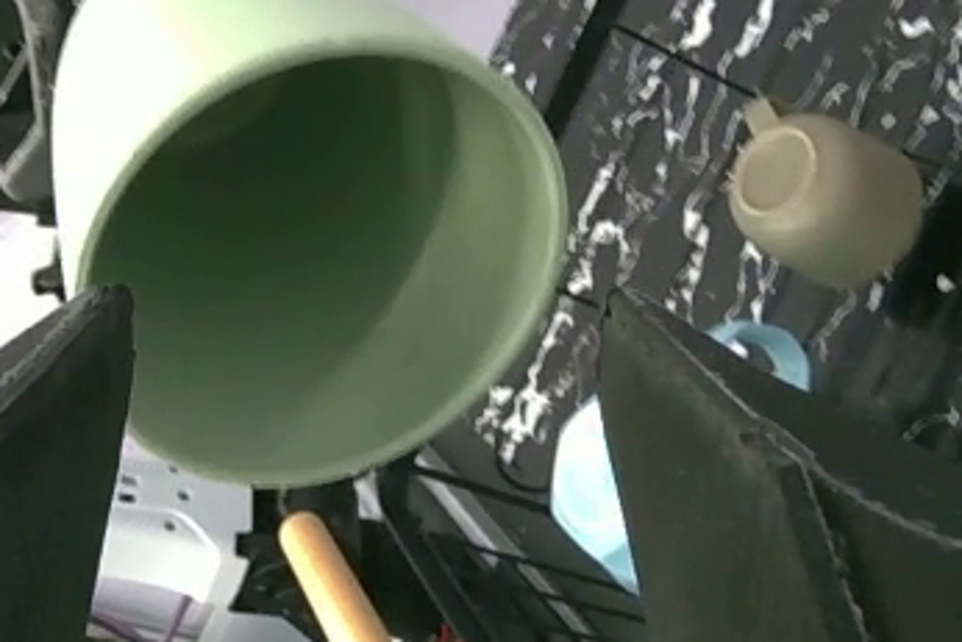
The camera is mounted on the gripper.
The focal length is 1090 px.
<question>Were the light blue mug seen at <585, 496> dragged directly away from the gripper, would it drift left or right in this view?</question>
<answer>right</answer>
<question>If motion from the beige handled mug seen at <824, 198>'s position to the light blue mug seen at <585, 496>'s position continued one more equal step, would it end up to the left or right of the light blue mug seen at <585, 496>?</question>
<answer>left</answer>
